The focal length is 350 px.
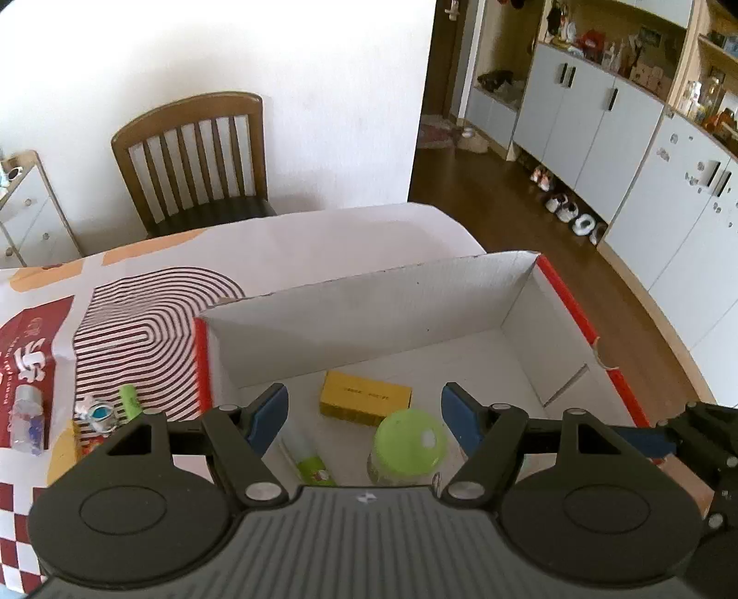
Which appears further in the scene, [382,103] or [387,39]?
[382,103]

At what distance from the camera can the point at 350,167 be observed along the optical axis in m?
1.140

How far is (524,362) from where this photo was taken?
0.315 m

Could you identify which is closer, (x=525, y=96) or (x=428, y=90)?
(x=525, y=96)

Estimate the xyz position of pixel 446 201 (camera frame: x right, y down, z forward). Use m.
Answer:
(0.456, -0.597, 1.851)

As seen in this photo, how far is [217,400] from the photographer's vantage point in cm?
19.1

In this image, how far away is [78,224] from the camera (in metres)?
0.874

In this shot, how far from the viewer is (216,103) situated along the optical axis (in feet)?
2.540

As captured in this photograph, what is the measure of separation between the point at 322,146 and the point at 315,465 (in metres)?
1.033

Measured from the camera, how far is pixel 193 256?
1.283 ft

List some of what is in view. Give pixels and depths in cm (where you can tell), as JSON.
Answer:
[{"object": "small bottle", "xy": [28, 419]}, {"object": "worktop", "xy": [323, 235], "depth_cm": 42.5}, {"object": "green tube", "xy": [129, 401], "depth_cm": 25.3}]

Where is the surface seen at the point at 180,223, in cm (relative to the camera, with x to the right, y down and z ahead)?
(-57.3, -26.1, 94.1)

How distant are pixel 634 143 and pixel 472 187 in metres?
1.056

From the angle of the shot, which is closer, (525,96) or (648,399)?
(648,399)

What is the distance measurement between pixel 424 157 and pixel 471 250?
199.9 centimetres

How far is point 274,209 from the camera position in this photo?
45.78 inches

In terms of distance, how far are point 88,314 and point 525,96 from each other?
2511 mm

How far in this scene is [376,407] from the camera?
0.844 ft
